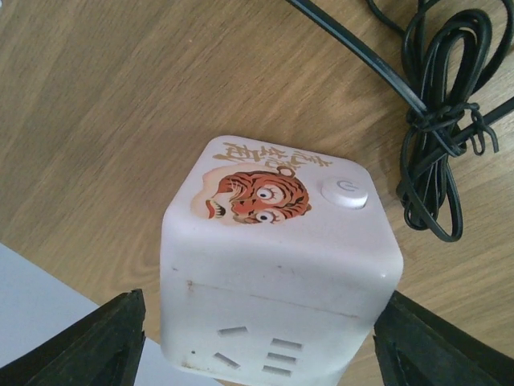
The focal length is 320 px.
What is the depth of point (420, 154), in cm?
9.8
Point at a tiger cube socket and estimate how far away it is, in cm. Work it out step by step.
Pixel: (283, 261)
Edge pixels: (161, 243), (392, 292)
Size in the image = sqrt((392 - 161)^2 + (292 - 243)^2) = 236 px
Actual size ≈ 5.3 cm
Distance = focal length * actual size / size in the image = 320 * 5.3 / 236 = 7.2 cm
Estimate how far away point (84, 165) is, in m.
0.129
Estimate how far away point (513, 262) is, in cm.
12.9
